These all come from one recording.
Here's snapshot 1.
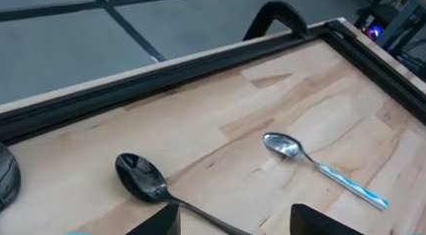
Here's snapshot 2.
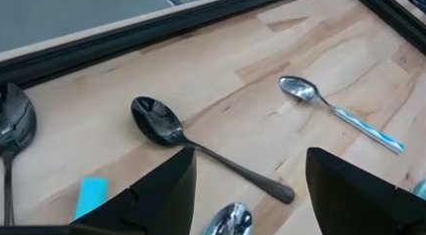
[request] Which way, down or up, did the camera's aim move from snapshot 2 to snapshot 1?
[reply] Up
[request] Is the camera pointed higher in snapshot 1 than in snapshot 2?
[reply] Yes
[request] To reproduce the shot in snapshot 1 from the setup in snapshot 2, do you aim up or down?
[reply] Up
